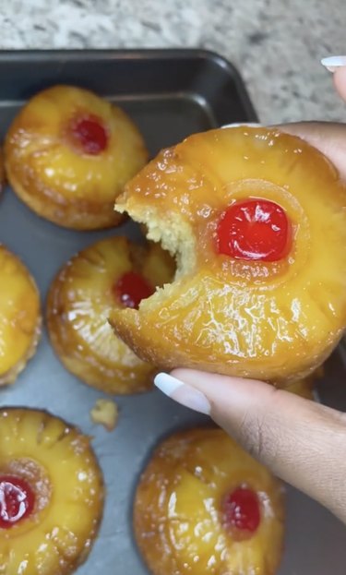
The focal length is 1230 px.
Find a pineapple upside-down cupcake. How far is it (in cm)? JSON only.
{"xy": [93, 307], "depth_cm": 64.3}
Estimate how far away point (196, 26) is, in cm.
70.1
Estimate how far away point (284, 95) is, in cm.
71.8
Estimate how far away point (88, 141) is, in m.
0.650
